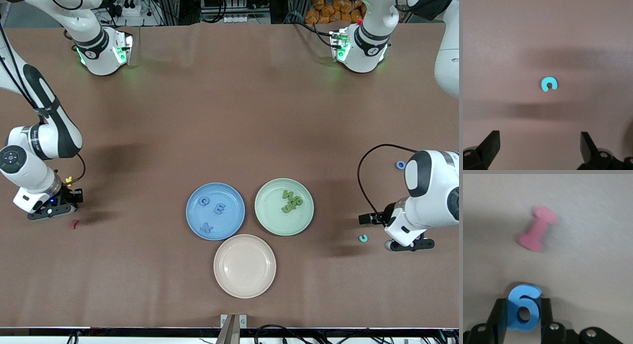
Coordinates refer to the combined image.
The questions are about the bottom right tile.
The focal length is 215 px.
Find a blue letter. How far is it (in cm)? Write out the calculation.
Pixel: (524, 307)
Edges: (522, 331), (525, 283)
Span in pixels = √((525 − 522)² + (331 − 283)²) = 48 px
Actual span ≈ 3.3 cm
Depth = focal length × actual span / span in pixels = 215 × 3.3 / 48 = 14.8 cm
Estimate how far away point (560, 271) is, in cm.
16.4
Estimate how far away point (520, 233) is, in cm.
16.1
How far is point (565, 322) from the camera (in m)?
0.17
